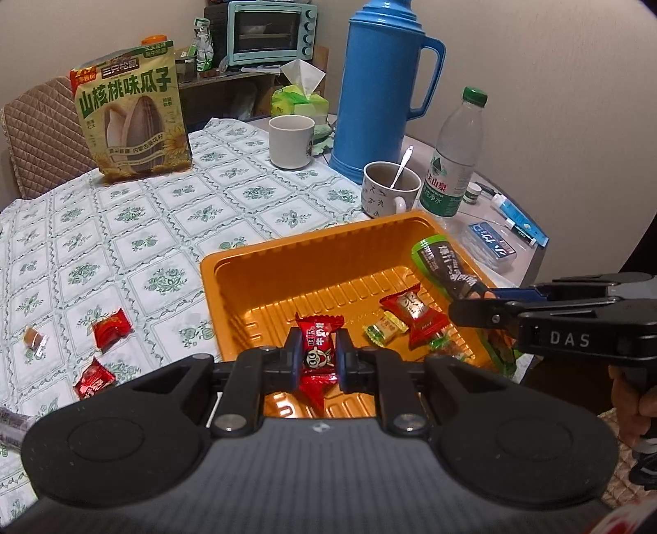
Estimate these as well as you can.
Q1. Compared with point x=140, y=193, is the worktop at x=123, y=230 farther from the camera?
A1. no

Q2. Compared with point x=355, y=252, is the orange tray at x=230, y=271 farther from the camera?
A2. no

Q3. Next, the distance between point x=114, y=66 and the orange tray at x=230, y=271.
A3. 0.403 m

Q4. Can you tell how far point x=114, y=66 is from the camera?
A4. 0.332 m

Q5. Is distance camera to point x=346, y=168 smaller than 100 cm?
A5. yes

